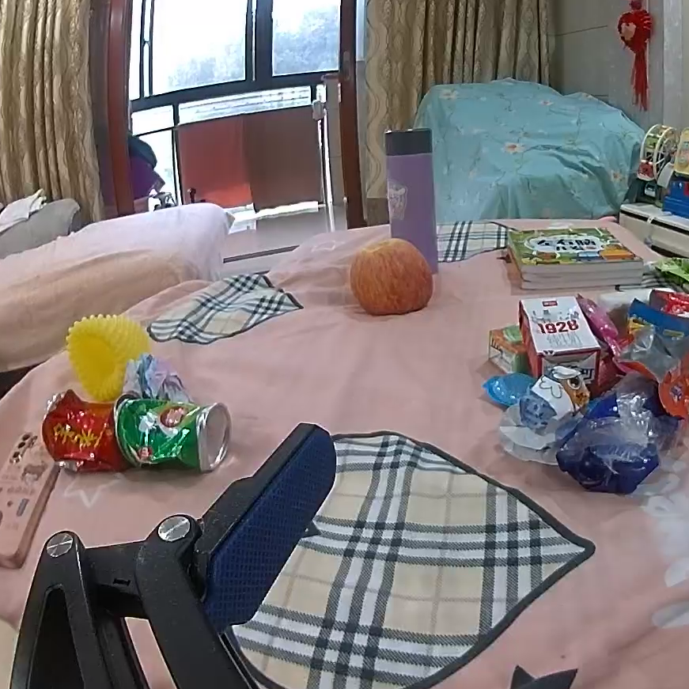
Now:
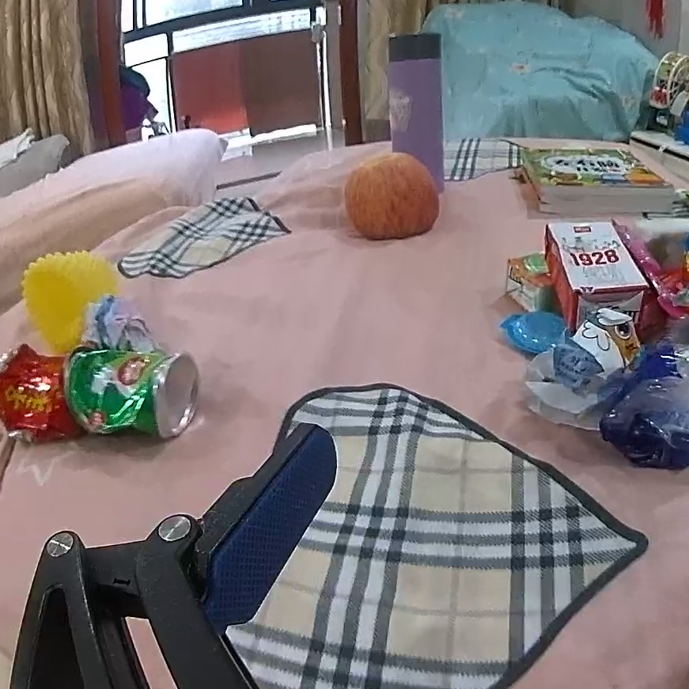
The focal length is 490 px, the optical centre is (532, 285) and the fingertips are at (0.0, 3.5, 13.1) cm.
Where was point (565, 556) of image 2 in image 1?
[527, 558]
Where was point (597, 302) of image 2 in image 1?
[558, 362]
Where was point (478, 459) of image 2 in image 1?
[460, 487]
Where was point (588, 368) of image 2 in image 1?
[545, 413]
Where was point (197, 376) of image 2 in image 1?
[229, 423]
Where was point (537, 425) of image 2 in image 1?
[511, 463]
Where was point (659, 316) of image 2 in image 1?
[614, 372]
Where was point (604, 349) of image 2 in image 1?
[557, 397]
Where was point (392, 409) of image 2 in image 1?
[392, 450]
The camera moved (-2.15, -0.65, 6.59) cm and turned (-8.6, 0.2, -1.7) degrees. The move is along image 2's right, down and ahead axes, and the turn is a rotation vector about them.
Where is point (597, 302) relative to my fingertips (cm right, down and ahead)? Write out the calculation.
In image 1: (558, 362)
Lens distortion: small
With the camera's turn undone = (558, 362) rotated by (8.6, -0.2, 1.7) degrees = (555, 289)
Shift in x = 555 - 597 = -42 px
Pixels from centre = 555 - 532 = 23 px
Depth = (focal length * move right - pixels from centre * move ahead) / shift = (490 * (-2.15) - 23 * 6.59) / (-42) = (-1053.5 - 151.57) / (-42) = -1205.07 / (-42) = 28.7 cm
Right of the camera = (x - centre x) * depth / focal length = (597 - 532) * 28.7 / 490 = 3.8 cm
Down from the camera = (y - centre y) * depth / focal length = (302 - 285) * 28.7 / 490 = 1.0 cm
From the fingertips = (right, down, depth) - fingertips = (3.8, 1.0, 28.7) - (0.0, 3.5, 13.1) = (3.8, -2.5, 15.6) cm
Between the fingers? no
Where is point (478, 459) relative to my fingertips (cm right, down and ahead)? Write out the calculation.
In image 1: (460, 487)
Lens distortion: too large to triangulate
Depth by eye ~ 22.9 cm
Right of the camera ~ -2.7 cm
Down from the camera ~ 8.6 cm
From the fingertips = (right, down, depth) - fingertips = (-2.7, 8.6, 22.9) - (0.0, 3.5, 13.1) = (-2.7, 5.1, 9.8) cm
Between the fingers? no
